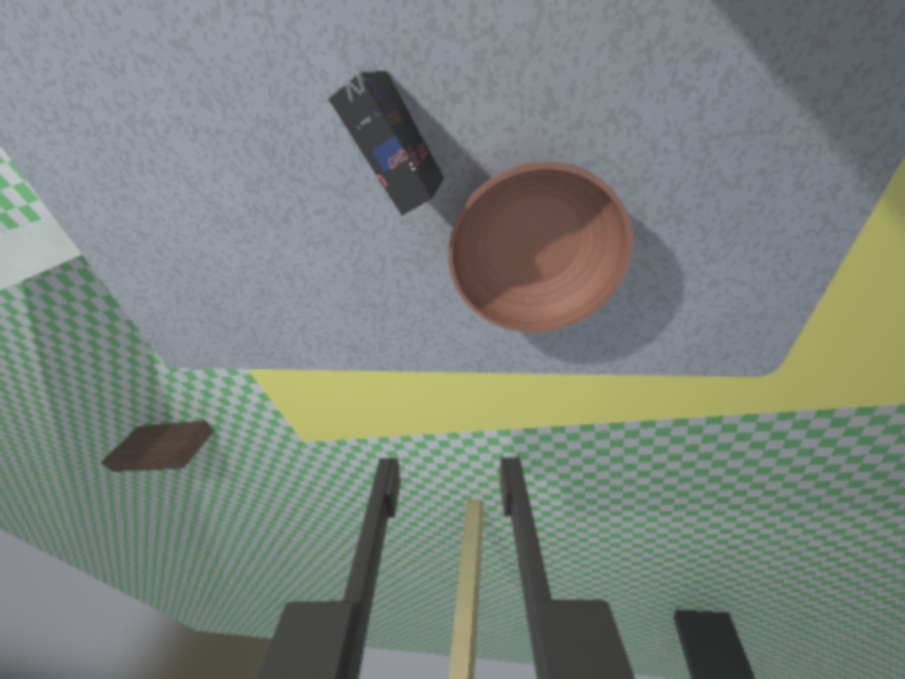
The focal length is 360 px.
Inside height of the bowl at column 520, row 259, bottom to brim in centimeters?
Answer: roughly 3.3 centimeters
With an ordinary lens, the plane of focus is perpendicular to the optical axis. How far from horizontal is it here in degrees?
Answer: roughly 38 deg
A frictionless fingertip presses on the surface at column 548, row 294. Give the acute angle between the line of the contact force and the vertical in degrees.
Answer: roughly 34 deg
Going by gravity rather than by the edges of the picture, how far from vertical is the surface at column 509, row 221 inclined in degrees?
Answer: roughly 90 deg
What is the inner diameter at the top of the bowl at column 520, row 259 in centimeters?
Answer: roughly 12.4 centimeters
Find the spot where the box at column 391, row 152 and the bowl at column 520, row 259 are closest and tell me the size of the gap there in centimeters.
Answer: roughly 2.1 centimeters
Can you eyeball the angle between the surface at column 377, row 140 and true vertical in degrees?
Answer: roughly 90 deg
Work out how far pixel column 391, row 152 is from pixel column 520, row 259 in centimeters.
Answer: roughly 13.3 centimeters
